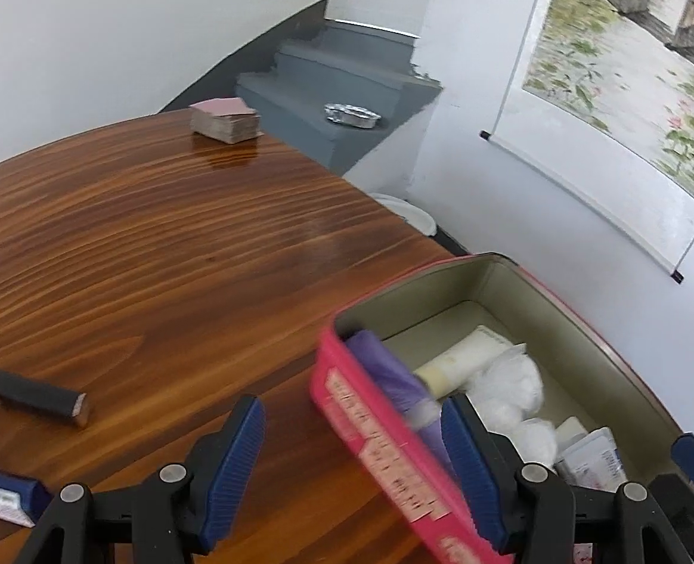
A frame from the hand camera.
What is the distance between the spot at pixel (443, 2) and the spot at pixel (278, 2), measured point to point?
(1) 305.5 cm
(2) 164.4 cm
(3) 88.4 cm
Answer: (3) 88.4 cm
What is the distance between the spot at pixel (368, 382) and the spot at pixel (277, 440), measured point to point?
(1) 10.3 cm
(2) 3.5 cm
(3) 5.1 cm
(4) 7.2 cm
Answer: (4) 7.2 cm
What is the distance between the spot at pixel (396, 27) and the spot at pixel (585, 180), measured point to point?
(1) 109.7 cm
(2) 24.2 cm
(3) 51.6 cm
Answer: (1) 109.7 cm
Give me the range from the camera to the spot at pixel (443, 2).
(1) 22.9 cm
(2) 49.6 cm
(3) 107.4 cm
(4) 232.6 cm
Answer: (3) 107.4 cm
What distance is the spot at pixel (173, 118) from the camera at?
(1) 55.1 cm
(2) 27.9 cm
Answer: (1) 55.1 cm
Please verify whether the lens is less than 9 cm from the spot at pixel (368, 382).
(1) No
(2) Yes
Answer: (1) No
